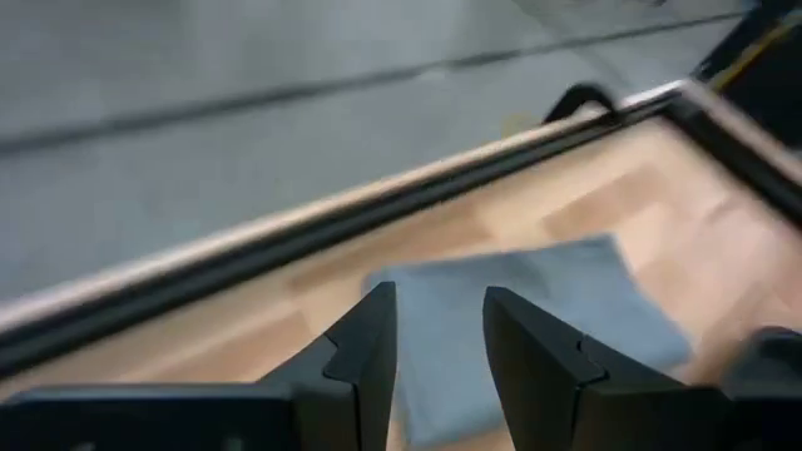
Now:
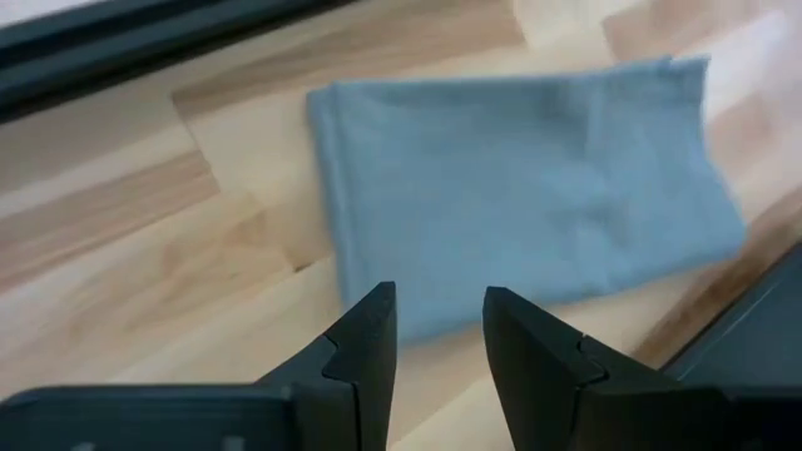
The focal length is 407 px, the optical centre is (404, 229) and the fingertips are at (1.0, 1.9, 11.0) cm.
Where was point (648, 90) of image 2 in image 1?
[581, 254]
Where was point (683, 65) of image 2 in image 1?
[597, 238]
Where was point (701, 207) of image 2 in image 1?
[645, 326]
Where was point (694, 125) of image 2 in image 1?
[622, 273]
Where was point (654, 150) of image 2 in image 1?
[599, 291]
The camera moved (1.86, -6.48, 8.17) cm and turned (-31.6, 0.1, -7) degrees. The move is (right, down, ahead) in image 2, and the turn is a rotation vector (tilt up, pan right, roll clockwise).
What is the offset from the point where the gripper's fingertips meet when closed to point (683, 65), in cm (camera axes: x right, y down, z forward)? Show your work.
Same point in image 1: (597, 238)
Lens distortion: small
Corrected for the turn = (597, 238) rotated by (31.6, -0.1, 7) degrees = (635, 21)
Parallax in x = 635 - 683 = -48 px
Pixels from centre = 635 - 404 = 231 px
Depth = (focal length * move right - pixels from centre * move ahead) / parallax = (407 * 1.86 - 231 * 8.17) / (-48) = (757.02 - 1887.27) / (-48) = -1130.25 / (-48) = 23.5 cm
Right of the camera: about 16.3 cm
Down from the camera: about -9.6 cm
From the fingertips = (right, down, depth) - fingertips = (16.3, -9.6, 23.5) - (1.0, 1.9, 11.0) = (15.3, -11.5, 12.5) cm
Would the fingertips close on that exact spot? no
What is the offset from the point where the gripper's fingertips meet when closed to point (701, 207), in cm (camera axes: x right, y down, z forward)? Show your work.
Same point in image 1: (645, 326)
Lens distortion: small
Corrected for the turn = (645, 326) rotated by (31.6, -0.1, 7) degrees = (645, 126)
Parallax in y = 126 - 207 = -81 px
Pixels from centre = 126 - 229 = -103 px
Depth = (focal length * move down - pixels from centre * move ahead) / parallax = (407 * (-6.48) - (-103) * 8.17) / (-81) = (-2637.36 - (-841.51)) / (-81) = -1795.85 / (-81) = 22.2 cm
Right of the camera: about 16.4 cm
Down from the camera: about -1.2 cm
From the fingertips = (right, down, depth) - fingertips = (16.4, -1.2, 22.2) - (1.0, 1.9, 11.0) = (15.4, -3.1, 11.2) cm
Would the fingertips close on that exact spot? no
